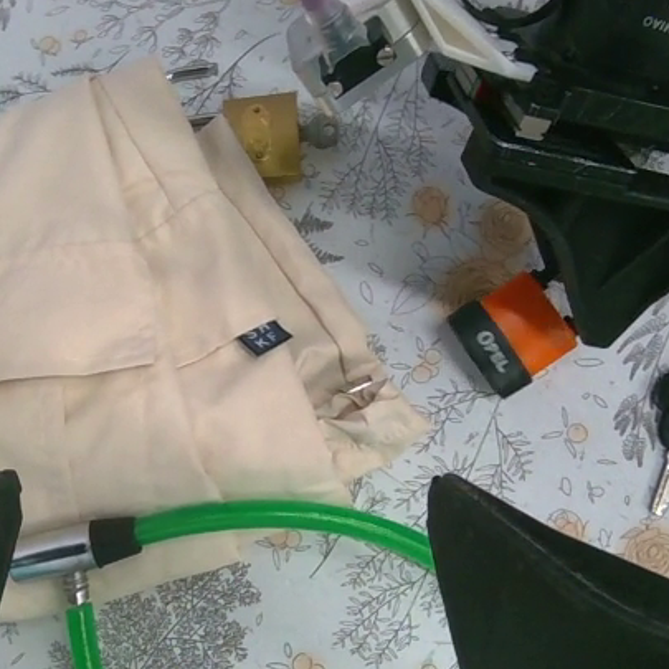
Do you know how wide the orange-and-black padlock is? Around 4.3 cm, I'd say.
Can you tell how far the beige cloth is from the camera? It's roughly 32.4 cm from the lens.
